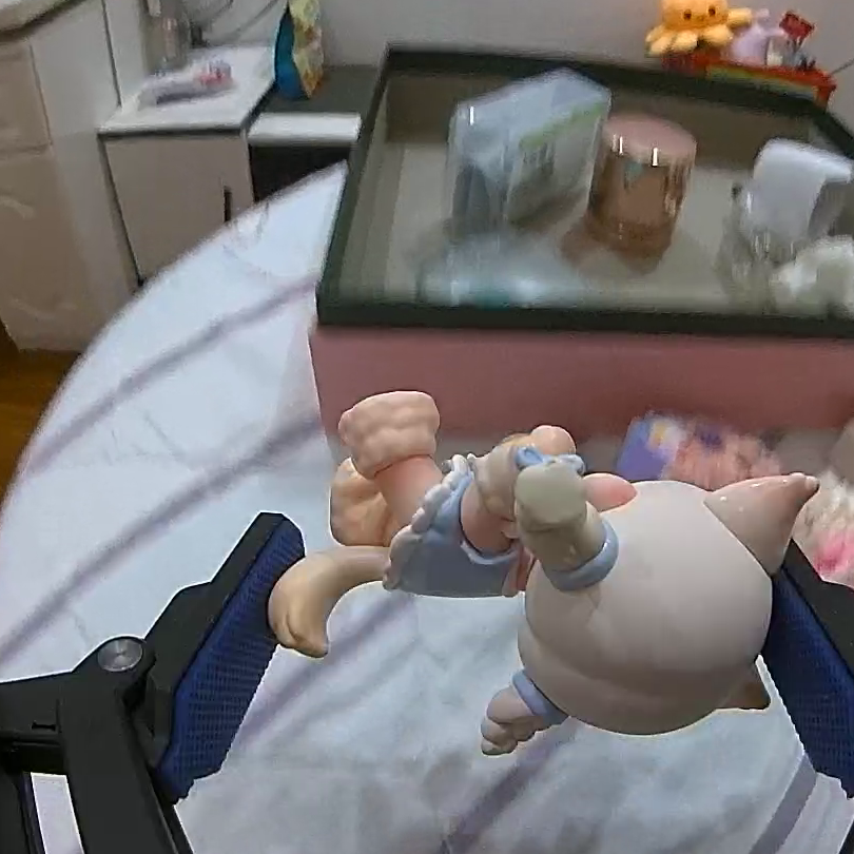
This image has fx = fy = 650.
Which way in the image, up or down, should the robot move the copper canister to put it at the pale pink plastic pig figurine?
down
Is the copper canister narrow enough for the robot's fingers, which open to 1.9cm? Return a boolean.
False
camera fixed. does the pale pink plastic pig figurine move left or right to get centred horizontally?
left
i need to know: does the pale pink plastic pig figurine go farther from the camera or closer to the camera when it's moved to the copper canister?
farther
